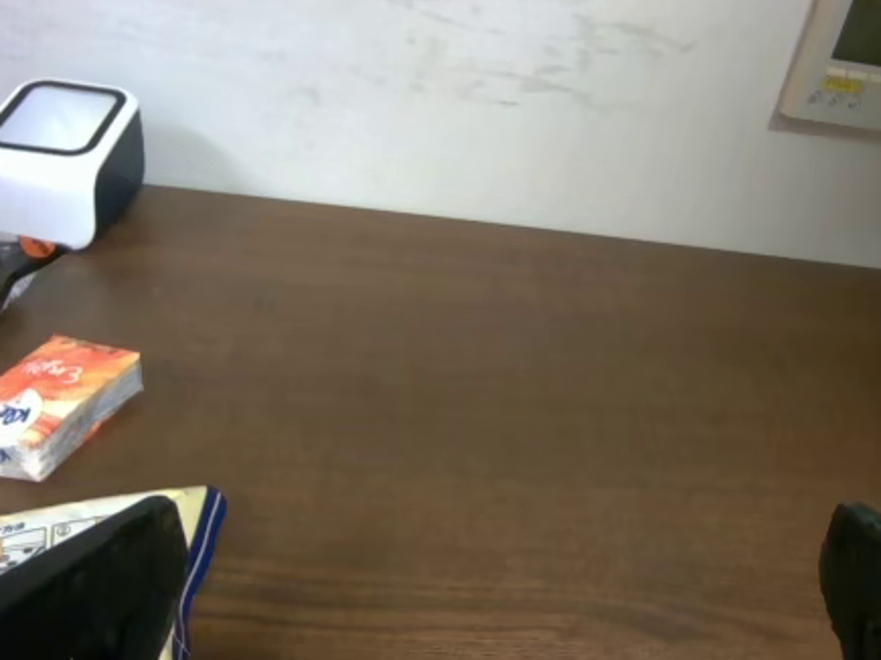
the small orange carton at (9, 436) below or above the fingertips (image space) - Above
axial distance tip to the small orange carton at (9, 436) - 15.7 centimetres
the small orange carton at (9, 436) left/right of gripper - Left
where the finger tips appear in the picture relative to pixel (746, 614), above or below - Above
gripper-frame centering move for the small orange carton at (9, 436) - 21.4 centimetres to the left; 10.2 centimetres down
